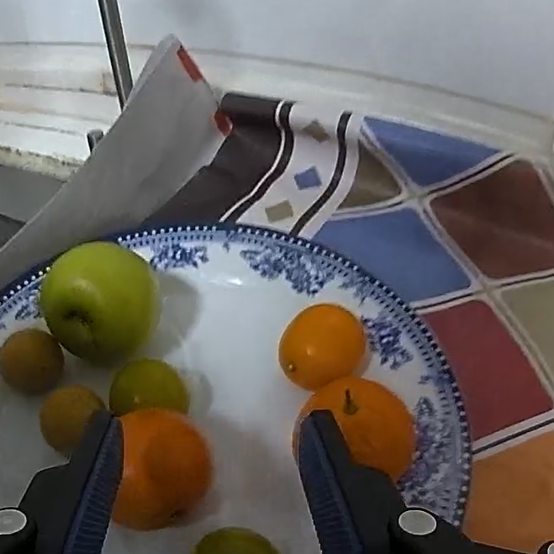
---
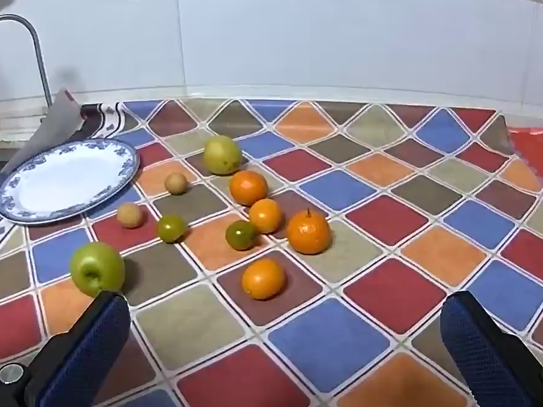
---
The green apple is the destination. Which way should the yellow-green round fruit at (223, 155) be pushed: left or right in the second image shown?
left

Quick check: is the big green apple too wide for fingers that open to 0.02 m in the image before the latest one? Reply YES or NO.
YES

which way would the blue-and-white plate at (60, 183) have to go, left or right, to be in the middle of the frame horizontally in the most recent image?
right

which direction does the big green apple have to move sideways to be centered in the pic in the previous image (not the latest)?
right

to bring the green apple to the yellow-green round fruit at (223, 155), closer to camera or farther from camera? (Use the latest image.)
farther

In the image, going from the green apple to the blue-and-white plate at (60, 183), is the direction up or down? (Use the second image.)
up

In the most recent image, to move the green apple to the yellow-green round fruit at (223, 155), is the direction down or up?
up

